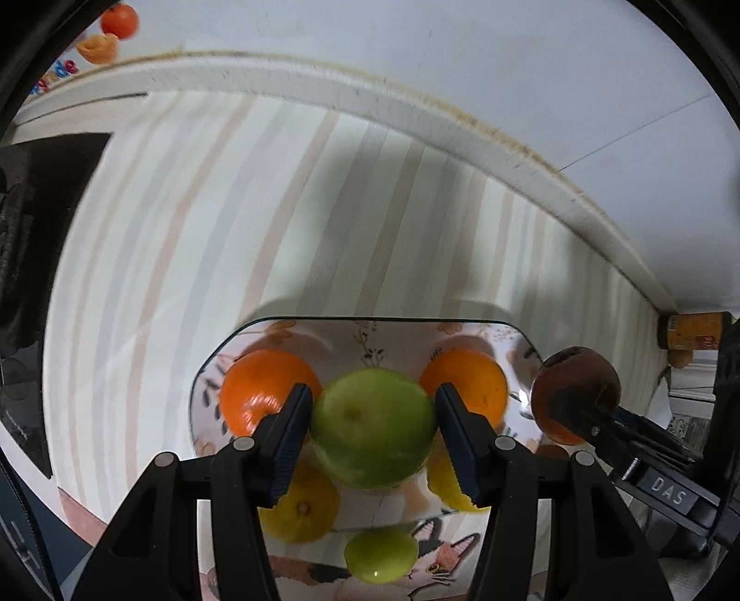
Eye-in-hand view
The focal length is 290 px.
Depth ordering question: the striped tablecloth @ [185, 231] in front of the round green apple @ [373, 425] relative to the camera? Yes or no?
No.
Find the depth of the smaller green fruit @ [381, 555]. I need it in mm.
Roughly 154 millimeters from the viewpoint.
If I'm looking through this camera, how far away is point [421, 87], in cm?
16.4 centimeters or so.
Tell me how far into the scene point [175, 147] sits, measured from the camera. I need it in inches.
6.7 inches or so.
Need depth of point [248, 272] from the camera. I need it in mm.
Close to 184 millimeters.
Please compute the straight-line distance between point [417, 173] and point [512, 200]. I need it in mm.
It's about 100 millimeters.
